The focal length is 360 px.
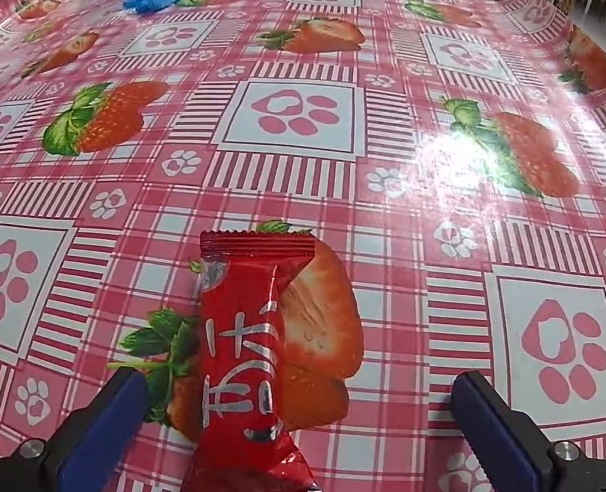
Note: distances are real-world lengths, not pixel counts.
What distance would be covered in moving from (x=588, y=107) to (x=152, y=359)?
317 millimetres

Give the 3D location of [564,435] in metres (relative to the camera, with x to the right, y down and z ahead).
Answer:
(0.096, 0.067, 0.093)

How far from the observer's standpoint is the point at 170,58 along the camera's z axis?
0.770 ft

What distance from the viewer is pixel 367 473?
92 mm

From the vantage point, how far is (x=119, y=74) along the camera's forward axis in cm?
22.5

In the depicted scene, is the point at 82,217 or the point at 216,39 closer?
the point at 82,217

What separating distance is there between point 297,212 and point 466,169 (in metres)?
0.089

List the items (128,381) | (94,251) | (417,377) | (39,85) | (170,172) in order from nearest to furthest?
(128,381), (417,377), (94,251), (170,172), (39,85)

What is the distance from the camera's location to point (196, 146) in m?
0.170

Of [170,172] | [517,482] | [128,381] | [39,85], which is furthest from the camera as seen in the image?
[39,85]

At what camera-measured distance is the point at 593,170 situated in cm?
16.8

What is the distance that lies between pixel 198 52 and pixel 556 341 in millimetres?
282

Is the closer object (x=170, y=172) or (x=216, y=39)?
(x=170, y=172)

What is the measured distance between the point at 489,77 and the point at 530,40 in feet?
0.408

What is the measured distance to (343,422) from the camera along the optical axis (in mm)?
102

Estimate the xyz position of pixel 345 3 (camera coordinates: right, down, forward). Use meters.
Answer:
(0.043, -0.246, 0.307)

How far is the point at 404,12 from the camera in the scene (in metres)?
0.302

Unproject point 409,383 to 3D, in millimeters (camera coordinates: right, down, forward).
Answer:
(35, 44, 109)

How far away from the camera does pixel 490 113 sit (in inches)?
7.74

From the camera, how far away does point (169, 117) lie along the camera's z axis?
0.610 feet

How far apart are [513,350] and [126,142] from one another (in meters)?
0.207

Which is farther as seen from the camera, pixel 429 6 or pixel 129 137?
pixel 429 6

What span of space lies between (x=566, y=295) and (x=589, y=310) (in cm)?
1.4
